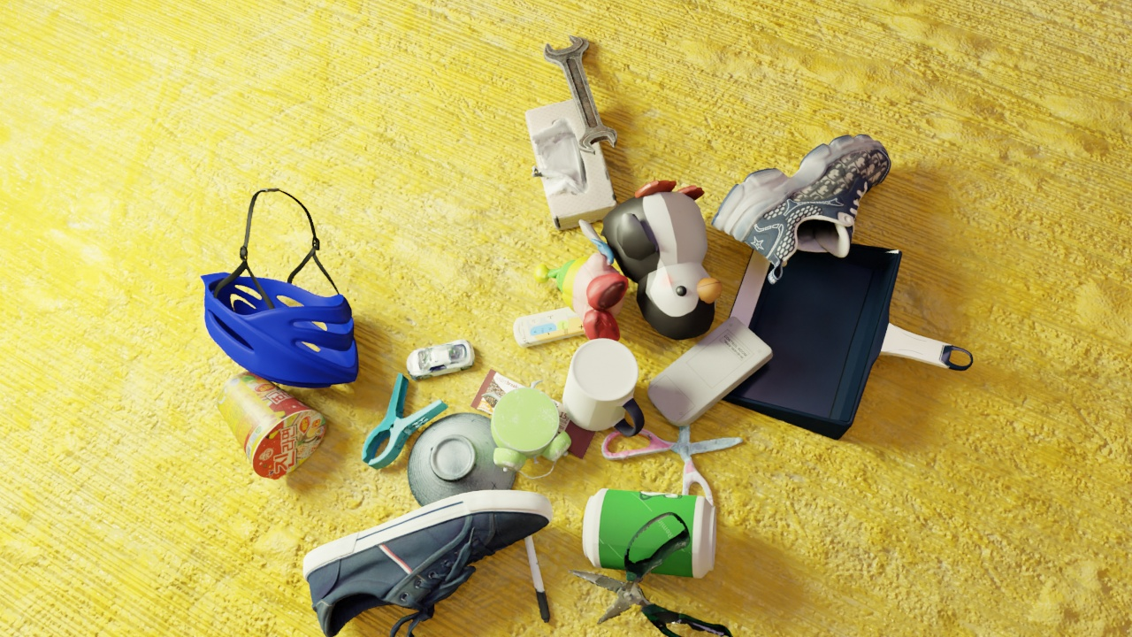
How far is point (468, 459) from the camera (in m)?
0.946
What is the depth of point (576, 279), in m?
0.959
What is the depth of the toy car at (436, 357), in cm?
103.9
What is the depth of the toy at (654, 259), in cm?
101.5
